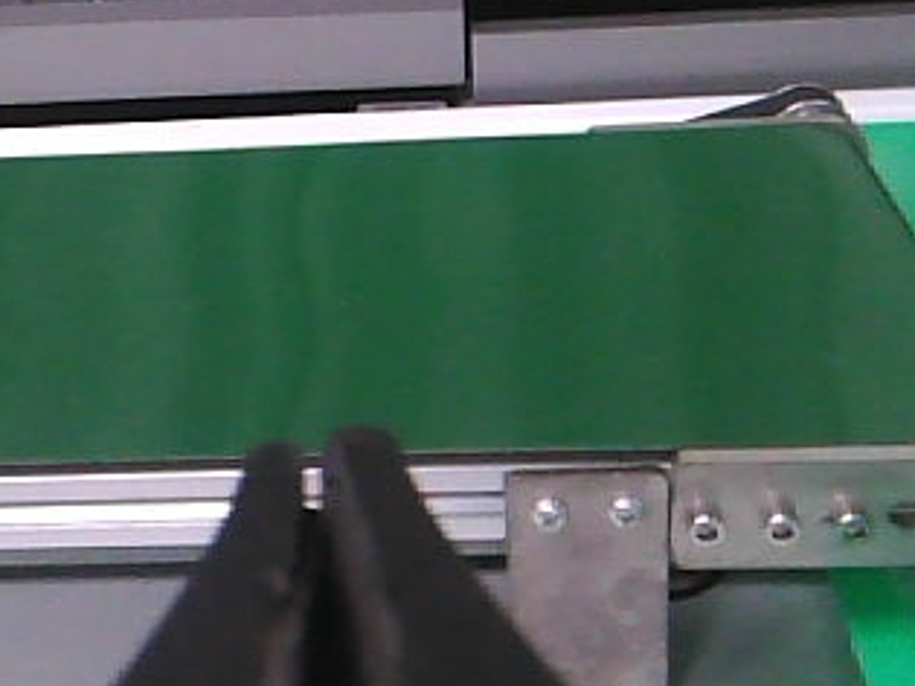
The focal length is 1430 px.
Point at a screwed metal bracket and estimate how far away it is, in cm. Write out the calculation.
Pixel: (591, 550)
Endpoints: (512, 594), (666, 594)
Size in the image = 666 - 512 = 154 px
Actual size: about 3.2 cm
Depth = focal length * actual size / size in the image = 1430 * 3.2 / 154 = 29.7 cm
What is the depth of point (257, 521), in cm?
9.7
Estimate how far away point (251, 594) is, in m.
0.087
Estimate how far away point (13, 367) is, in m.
0.342
